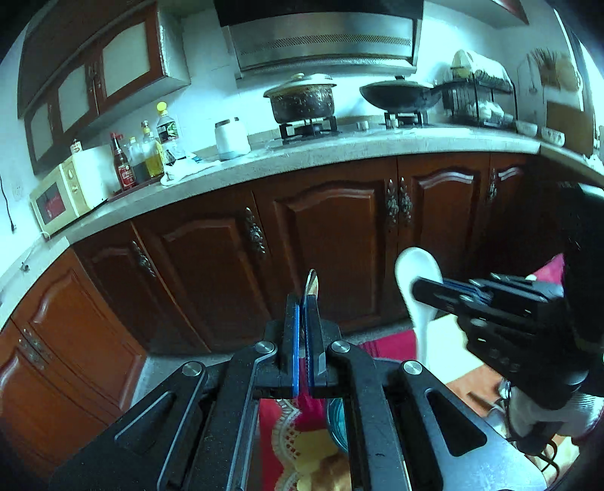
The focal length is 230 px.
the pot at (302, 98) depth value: 0.604 m
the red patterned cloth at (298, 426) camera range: 0.276 m
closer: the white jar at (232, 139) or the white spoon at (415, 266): the white spoon
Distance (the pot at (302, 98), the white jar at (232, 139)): 0.250 m
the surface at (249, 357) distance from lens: 0.075 m
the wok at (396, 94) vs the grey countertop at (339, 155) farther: the wok
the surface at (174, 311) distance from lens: 0.771 m
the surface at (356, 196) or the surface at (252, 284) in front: the surface at (356, 196)
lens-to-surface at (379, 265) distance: 0.742 m
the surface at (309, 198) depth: 0.605 m
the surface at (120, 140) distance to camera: 0.709 m
